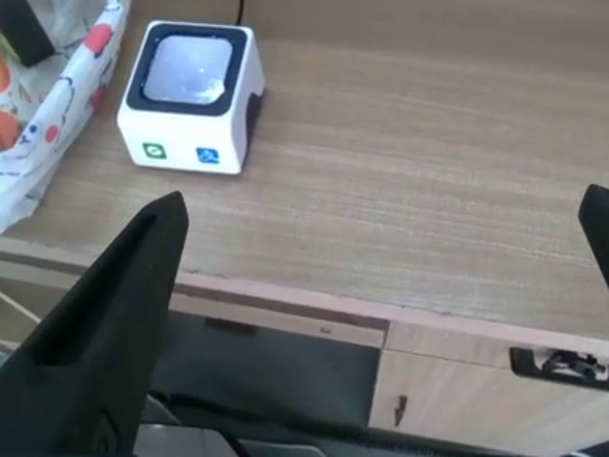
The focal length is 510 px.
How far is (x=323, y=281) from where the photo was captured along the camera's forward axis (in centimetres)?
38.8

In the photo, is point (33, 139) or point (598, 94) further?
point (598, 94)

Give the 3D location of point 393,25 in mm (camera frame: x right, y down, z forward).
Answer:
(95, -215, 536)

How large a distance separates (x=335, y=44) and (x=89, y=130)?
0.252 m

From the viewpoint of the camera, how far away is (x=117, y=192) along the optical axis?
437mm

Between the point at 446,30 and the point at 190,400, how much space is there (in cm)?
83.0

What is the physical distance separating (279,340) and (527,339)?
0.752 m

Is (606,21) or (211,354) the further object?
(211,354)

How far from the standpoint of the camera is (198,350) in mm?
1074

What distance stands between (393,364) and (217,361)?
22.88 inches

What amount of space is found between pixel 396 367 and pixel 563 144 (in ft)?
0.977

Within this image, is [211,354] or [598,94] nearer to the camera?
[598,94]

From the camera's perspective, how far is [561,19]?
1.759ft

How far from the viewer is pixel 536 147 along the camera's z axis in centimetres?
44.8

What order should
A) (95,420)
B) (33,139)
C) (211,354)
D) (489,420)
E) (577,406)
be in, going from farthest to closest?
(211,354)
(489,420)
(577,406)
(33,139)
(95,420)

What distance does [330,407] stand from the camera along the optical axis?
99.8 cm

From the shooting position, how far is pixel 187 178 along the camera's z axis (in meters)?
0.441

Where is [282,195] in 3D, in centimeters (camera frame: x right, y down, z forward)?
(-1.7, -2.7, 42.9)

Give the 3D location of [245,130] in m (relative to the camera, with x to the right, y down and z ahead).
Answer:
(-0.049, -0.083, 0.438)

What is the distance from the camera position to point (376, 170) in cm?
43.9

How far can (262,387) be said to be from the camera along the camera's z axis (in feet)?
3.367

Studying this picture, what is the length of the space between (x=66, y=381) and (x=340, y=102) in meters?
0.434

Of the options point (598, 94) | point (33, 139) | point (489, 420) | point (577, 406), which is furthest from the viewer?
point (489, 420)
